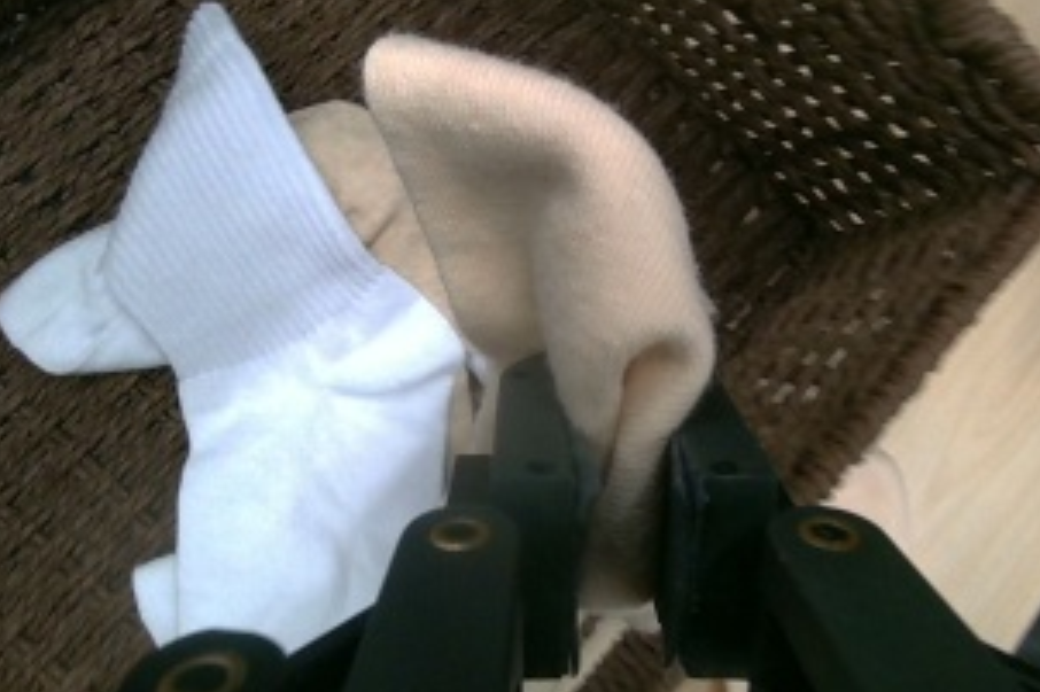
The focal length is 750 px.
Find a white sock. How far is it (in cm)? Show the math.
Location: (315, 356)
Edge pixels: (150, 338), (427, 306)
Size in the image = sqrt((427 - 150)**2 + (338 - 306)**2) = 279 px
True size ~ 8.3 cm
Depth = focal length * true size / size in the image = 750 * 8.3 / 279 = 22.3 cm
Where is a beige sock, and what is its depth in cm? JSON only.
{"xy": [538, 184], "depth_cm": 8.4}
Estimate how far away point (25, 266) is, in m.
0.23
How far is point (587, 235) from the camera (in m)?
0.08
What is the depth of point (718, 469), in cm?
8.0
